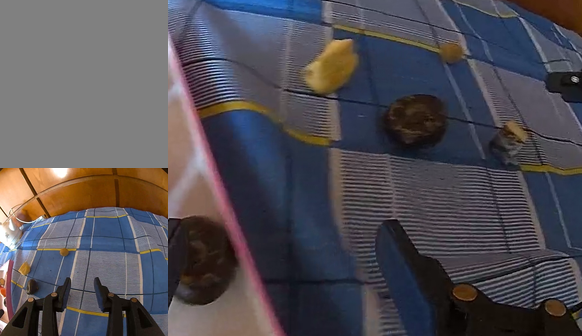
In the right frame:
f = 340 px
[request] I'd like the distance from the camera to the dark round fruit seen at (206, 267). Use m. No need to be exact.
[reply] Its depth is about 0.13 m.
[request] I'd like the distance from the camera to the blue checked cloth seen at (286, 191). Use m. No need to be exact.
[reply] Its depth is about 0.18 m.
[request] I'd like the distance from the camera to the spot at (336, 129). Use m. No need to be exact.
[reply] Its depth is about 0.25 m.
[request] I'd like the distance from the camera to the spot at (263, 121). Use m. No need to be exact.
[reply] Its depth is about 0.20 m.
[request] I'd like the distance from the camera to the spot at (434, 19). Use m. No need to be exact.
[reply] Its depth is about 0.41 m.
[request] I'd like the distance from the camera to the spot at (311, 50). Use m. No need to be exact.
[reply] Its depth is about 0.29 m.
